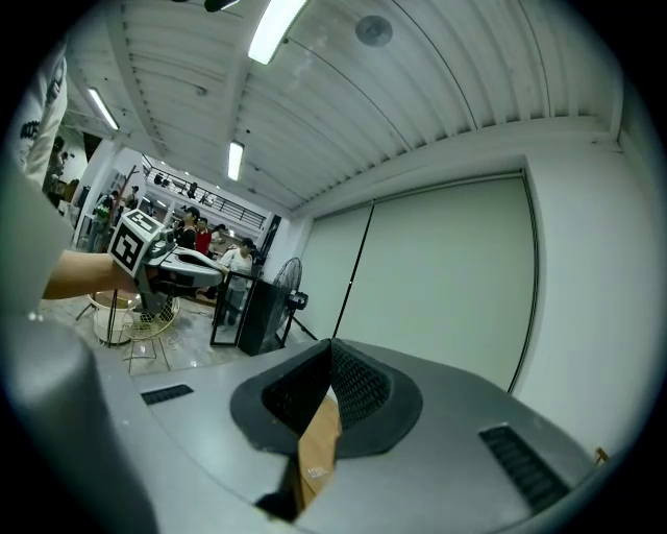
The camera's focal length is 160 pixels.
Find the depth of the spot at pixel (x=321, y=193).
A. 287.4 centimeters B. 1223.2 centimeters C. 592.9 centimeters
A

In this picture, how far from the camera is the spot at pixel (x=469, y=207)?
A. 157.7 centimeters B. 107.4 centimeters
B

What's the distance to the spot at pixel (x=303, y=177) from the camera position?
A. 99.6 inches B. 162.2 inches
A

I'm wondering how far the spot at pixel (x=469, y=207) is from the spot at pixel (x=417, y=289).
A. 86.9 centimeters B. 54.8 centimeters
A

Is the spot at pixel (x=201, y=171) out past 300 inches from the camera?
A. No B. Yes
A

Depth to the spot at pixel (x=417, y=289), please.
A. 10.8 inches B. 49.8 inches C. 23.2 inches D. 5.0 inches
B

